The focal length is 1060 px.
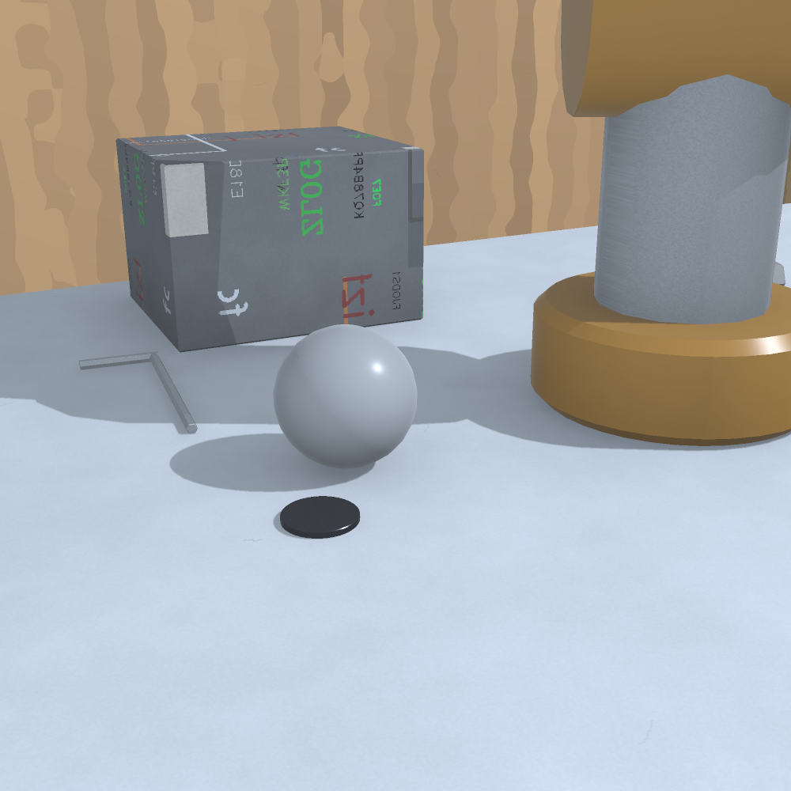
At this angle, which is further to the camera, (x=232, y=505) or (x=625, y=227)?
(x=625, y=227)

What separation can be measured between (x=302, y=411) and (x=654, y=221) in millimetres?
127

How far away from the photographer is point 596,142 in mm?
1046

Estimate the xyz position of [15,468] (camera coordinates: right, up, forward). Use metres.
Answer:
(-0.115, -0.022, 0.319)

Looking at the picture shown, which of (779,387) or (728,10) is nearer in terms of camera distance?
(728,10)

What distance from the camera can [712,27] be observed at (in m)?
0.299

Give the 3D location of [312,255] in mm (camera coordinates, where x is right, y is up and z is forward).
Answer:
(-34, 58, 433)

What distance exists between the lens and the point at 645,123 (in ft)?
1.065

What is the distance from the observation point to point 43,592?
0.830 ft

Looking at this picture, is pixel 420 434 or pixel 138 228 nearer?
pixel 420 434

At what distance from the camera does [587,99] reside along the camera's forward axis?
1.052 feet

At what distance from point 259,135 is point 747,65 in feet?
0.791

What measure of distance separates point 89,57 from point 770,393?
2.123 feet

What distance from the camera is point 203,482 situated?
0.310 m

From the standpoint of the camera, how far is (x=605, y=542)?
0.275 metres

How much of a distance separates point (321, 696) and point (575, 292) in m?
0.203

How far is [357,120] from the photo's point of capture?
3.027ft
